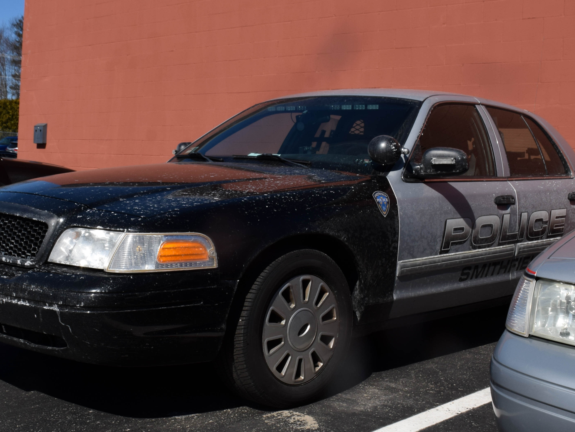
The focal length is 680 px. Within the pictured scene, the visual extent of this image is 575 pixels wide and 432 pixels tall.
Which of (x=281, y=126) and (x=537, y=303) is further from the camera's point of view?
(x=281, y=126)

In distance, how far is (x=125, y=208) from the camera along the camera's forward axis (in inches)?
107

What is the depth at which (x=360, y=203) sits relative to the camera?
3.25m

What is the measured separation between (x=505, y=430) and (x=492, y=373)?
183 mm

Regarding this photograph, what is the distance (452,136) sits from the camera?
158 inches

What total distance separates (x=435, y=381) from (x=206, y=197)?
5.17 feet

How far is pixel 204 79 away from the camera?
446 inches

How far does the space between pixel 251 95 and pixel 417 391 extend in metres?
7.87

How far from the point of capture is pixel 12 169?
338 inches

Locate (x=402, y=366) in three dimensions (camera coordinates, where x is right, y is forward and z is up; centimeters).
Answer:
(63, 373, -82)

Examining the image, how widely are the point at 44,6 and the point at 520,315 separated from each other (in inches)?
577

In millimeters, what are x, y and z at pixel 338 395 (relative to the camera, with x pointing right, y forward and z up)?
(240, 3245, -852)

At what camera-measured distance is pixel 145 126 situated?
1235 cm

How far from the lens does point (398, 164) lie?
358 centimetres

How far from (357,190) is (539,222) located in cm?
152

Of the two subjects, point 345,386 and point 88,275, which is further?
point 345,386

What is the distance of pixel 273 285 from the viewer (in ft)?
9.27

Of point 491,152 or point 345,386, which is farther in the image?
point 491,152

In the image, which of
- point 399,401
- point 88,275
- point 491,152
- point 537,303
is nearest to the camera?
point 537,303

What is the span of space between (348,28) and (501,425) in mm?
8020

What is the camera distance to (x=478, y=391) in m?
3.37

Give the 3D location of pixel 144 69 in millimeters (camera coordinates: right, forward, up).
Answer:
(-2621, 12434, 2683)

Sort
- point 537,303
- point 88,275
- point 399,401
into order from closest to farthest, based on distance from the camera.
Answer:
point 537,303, point 88,275, point 399,401
